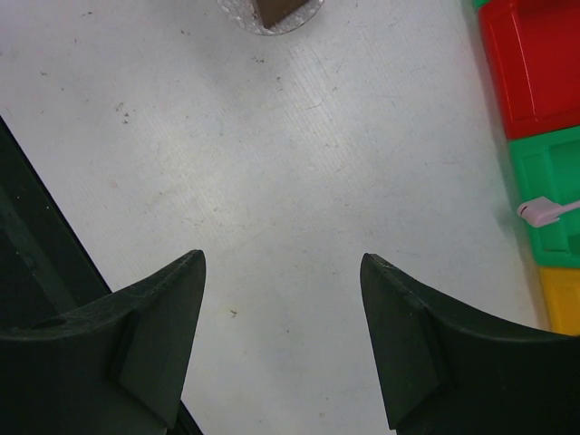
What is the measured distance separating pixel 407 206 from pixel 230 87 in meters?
0.215

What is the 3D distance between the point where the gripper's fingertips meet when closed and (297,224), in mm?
220

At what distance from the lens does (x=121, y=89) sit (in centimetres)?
36.6

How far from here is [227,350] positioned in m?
0.388

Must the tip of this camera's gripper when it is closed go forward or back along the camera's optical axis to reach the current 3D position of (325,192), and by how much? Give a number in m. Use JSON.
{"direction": "forward", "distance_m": 0.214}

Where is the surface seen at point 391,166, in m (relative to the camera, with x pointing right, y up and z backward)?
(0.104, 0.050, -0.357)

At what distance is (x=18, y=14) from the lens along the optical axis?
36.5cm

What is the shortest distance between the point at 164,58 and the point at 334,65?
0.565 ft

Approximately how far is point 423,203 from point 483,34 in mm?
162

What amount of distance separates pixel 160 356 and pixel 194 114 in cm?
30.7

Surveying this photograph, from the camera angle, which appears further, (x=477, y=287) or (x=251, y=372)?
(x=251, y=372)

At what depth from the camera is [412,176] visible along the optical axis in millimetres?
356

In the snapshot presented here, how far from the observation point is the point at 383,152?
35.6cm

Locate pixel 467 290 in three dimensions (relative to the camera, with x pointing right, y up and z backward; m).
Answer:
(0.184, -0.076, -0.365)

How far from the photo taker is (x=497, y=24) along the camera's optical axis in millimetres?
303

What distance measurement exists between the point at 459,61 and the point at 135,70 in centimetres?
32.3

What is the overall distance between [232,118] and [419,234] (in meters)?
0.223

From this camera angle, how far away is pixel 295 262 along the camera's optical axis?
1.224 ft

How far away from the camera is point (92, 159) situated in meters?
0.376

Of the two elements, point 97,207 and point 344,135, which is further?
point 97,207

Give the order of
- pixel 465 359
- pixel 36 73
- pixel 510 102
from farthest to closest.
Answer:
1. pixel 36 73
2. pixel 510 102
3. pixel 465 359

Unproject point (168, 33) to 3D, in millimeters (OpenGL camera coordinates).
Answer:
(-121, 184, -357)

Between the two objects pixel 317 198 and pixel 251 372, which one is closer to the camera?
pixel 317 198

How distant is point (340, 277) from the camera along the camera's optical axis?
37.2 cm

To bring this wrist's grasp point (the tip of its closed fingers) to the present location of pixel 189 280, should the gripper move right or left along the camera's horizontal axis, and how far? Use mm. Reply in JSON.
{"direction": "left", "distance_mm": 32}

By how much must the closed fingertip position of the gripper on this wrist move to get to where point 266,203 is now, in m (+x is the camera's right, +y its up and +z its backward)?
(-0.019, 0.032, -0.219)

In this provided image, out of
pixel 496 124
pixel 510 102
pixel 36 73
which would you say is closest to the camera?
pixel 510 102
